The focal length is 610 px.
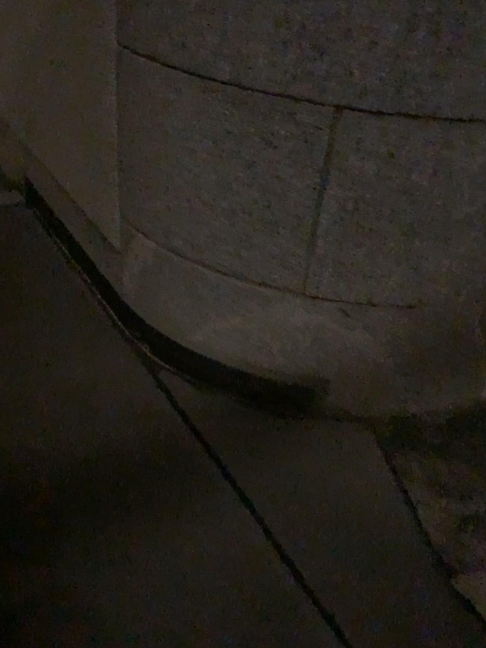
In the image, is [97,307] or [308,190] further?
[97,307]

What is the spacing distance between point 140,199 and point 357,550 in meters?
1.15

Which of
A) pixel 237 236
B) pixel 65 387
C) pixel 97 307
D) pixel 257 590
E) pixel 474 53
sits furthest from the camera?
pixel 97 307

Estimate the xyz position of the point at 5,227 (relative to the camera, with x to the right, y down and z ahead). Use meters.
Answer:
(-1.04, -0.42, 2.64)

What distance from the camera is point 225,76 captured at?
4.62ft

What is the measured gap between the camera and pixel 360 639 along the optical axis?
1359mm

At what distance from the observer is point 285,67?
1.34 m

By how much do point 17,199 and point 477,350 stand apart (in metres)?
2.15

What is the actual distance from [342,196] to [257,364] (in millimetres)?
609

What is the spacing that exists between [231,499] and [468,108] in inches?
44.4

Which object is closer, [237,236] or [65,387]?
[237,236]

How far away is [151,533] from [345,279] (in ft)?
2.70

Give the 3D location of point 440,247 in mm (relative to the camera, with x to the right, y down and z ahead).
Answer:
(511, -198, 1566)

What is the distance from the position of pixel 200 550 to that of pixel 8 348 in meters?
0.99

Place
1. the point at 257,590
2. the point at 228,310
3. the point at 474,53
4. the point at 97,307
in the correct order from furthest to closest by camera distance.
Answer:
the point at 97,307
the point at 228,310
the point at 257,590
the point at 474,53

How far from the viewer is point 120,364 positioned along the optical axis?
6.64 feet

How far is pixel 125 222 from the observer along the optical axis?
1.91 m

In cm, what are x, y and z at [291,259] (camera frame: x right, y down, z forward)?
(13, -17, 161)

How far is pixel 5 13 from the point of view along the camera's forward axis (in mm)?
2451

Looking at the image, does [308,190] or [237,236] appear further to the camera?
[237,236]

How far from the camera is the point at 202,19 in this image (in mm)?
1372

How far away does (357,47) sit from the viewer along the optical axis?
50.2 inches

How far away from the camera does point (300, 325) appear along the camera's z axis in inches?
68.1
